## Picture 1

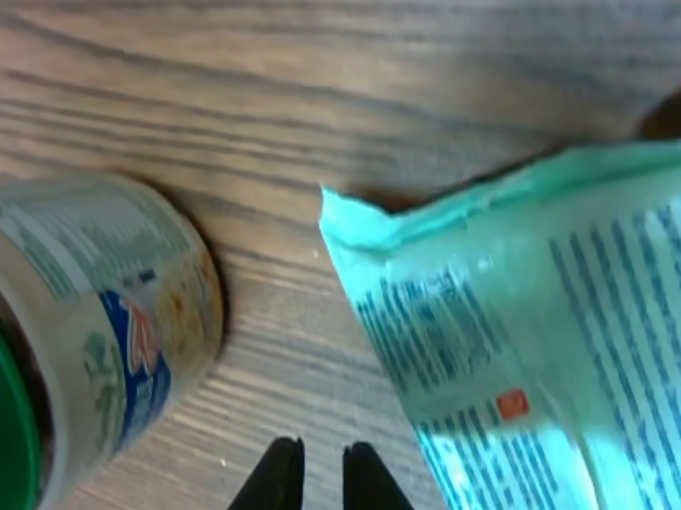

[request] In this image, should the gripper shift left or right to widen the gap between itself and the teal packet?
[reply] Left.
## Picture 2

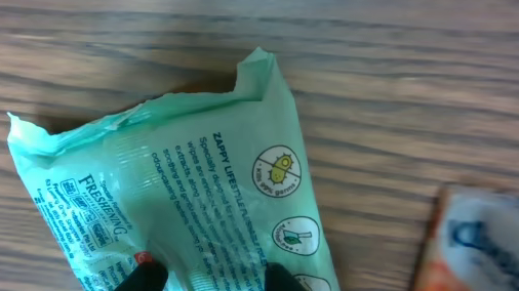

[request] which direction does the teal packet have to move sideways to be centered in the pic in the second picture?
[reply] Right.
